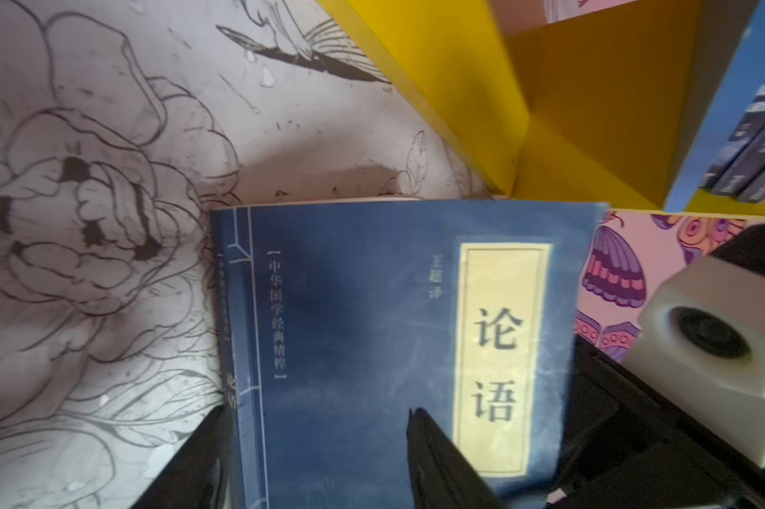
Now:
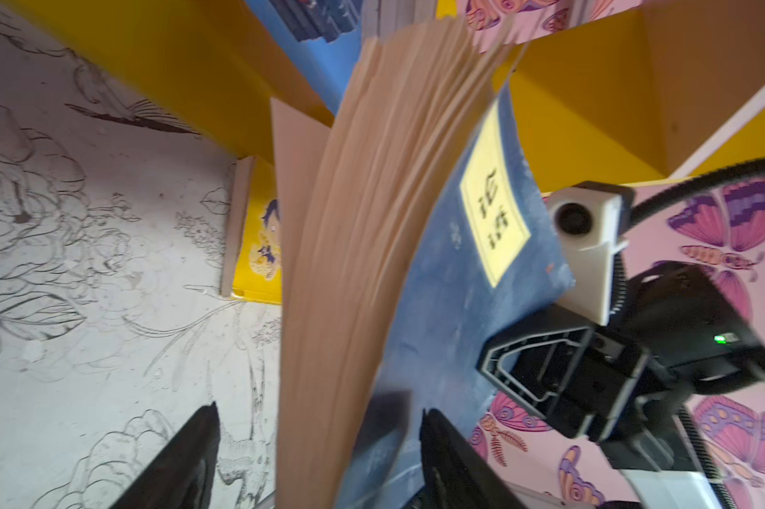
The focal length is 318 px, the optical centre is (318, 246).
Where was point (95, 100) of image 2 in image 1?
[261, 20]
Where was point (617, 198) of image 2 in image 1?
moved
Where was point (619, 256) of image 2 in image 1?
moved
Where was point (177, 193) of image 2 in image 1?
[354, 184]
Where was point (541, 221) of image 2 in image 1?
moved
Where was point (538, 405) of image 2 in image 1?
moved
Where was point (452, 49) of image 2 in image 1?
moved
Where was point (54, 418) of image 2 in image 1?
out of view
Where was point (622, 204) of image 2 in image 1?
moved
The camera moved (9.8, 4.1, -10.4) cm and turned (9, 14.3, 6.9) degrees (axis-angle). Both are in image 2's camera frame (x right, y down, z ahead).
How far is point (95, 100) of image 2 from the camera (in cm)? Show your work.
Match in image 1: (261, 20)
Lens distortion: small, but non-square pixels can throw off triangulation
Depth by eye ≈ 22.8 cm
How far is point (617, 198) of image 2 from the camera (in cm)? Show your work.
Match in image 1: it moved, so can't triangulate
Depth by eye ≈ 18.5 cm
